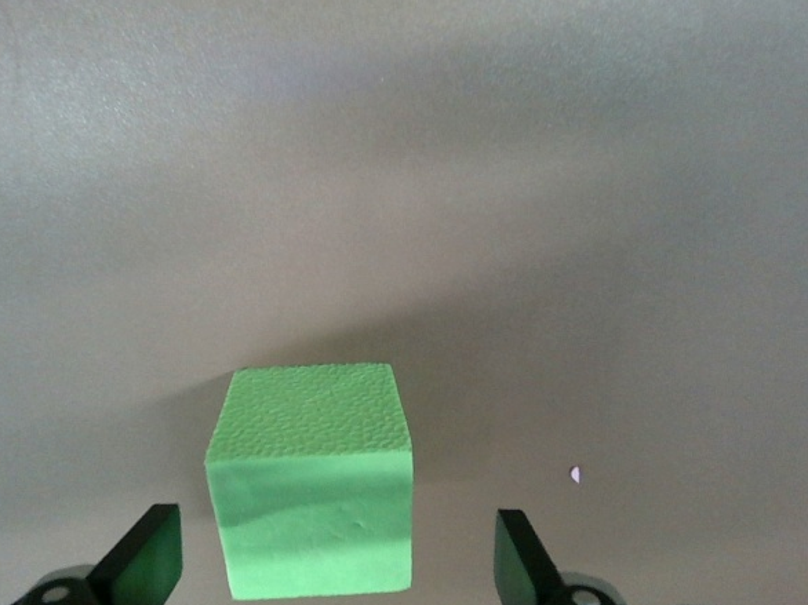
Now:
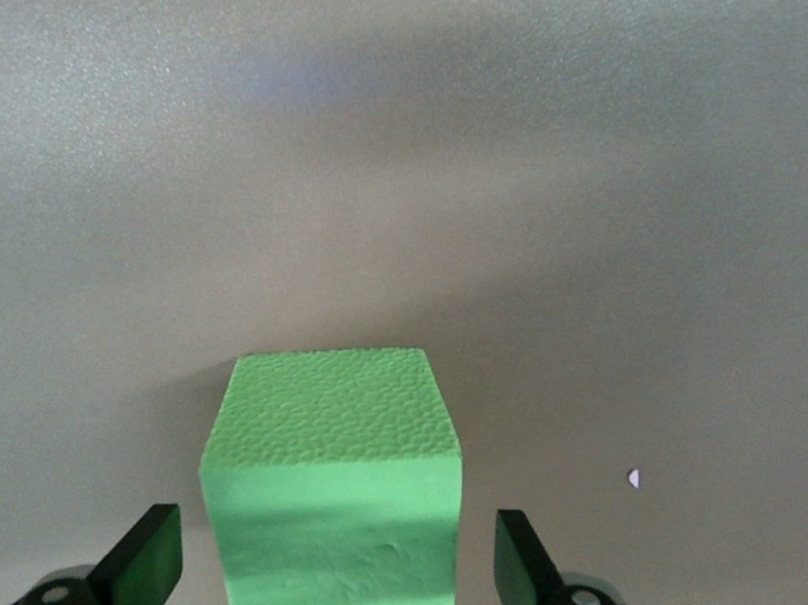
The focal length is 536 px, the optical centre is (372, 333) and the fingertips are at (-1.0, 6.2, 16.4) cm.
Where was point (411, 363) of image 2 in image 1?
[379, 376]
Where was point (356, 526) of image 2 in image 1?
[330, 508]
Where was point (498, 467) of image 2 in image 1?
[452, 466]
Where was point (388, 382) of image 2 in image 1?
[358, 392]
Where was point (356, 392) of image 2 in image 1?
[332, 400]
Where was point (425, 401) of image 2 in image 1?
[387, 408]
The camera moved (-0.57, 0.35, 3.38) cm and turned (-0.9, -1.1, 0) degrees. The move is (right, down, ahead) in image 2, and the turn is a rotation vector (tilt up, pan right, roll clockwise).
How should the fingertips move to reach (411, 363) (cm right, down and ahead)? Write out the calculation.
In image 1: (379, 376)
Lens distortion: small
With the camera's turn undone = (379, 376) rotated by (0.9, 1.1, 0) degrees = (389, 368)
Parallax in x = 389 − 411 = -22 px
Pixels from centre = 389 − 372 = 17 px
Depth = (focal length × move right − pixels from centre × move ahead) ÷ parallax = (536 × (-0.57) − 17 × 3.38) ÷ (-22) = (-305.52 − 57.46) ÷ (-22) = -362.98 ÷ (-22) = 16.5 cm
Right of the camera = (x − centre x) × depth ÷ focal length = (411 − 372) × 16.5 ÷ 536 = 1.2 cm
Down from the camera = (y − centre y) × depth ÷ focal length = (363 − 333) × 16.5 ÷ 536 = 0.9 cm
Offset = (right, down, depth) − fingertips = (1.2, 0.9, 16.5) − (-1.0, 6.2, 16.4) = (2.2, -5.3, 0.1) cm
If I closed now, would that point be between the fingertips? no
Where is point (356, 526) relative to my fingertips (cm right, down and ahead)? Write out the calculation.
In image 1: (330, 508)
Lens distortion: small
With the camera's turn undone = (330, 508) rotated by (0.9, 1.1, 0) degrees = (341, 499)
Parallax in y = 499 − 526 = -27 px
Pixels from centre = 499 − 333 = 166 px
Depth = (focal length × move down − pixels from centre × move ahead) ÷ parallax = (536 × 0.35 − 166 × 3.38) ÷ (-27) = (187.6 − 561.08) ÷ (-27) = -373.48 ÷ (-27) = 13.8 cm
Right of the camera = (x − centre x) × depth ÷ focal length = (356 − 372) × 13.8 ÷ 536 = -0.4 cm
Down from the camera = (y − centre y) × depth ÷ focal length = (526 − 333) × 13.8 ÷ 536 = 5.0 cm
Offset = (right, down, depth) − fingertips = (-0.4, 5.0, 13.8) − (-1.0, 6.2, 16.4) = (0.6, -1.2, -2.6) cm
If I closed now, would that point be between the fingertips? maybe
